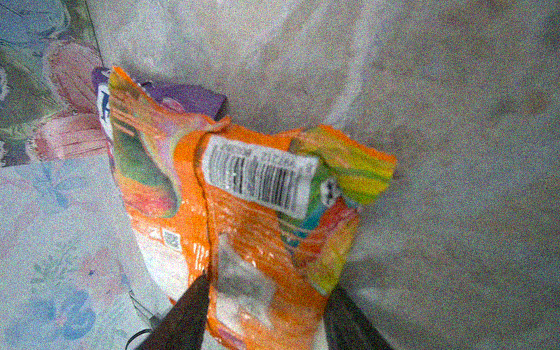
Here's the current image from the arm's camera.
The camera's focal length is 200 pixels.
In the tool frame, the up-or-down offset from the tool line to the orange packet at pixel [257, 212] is 4.9cm up.
